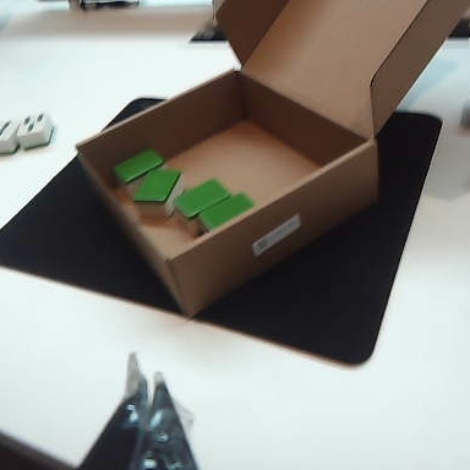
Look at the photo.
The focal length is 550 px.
How far ahead of your fingertips is the small white label seen at <289, 225>, counting only the way the gripper faces?
=> 270 mm ahead.
In which direction and by how much should the end effector translate sideways to align with the small white label seen at <289, 225>?
=> Approximately 69 mm right.
